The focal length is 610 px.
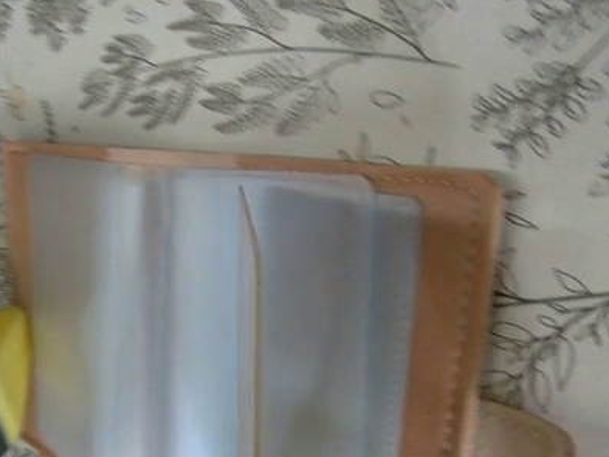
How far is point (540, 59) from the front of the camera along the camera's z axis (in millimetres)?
105

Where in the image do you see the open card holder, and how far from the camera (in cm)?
(199, 316), 14.7 cm

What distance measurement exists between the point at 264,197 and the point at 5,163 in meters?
0.114

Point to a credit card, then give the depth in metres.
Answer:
(250, 330), 0.139 metres

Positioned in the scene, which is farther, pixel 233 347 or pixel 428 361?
pixel 233 347

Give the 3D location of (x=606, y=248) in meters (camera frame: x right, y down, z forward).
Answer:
(0.048, 0.003, 0.101)

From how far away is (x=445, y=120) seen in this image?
11.5 cm

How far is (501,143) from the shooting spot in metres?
0.110

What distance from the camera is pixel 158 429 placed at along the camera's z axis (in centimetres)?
15.9

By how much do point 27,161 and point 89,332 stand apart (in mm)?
61

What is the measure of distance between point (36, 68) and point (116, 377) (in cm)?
10.0

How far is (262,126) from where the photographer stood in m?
0.138

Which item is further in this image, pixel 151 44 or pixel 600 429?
pixel 151 44

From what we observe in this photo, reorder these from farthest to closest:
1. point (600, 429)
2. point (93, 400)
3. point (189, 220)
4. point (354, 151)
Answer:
point (93, 400)
point (189, 220)
point (354, 151)
point (600, 429)

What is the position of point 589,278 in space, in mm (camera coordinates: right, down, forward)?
(46, 8, 103)

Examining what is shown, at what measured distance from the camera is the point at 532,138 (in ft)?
0.350

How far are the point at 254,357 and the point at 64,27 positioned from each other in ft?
0.378

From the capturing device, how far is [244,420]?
0.142 metres

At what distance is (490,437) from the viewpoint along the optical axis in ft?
0.363
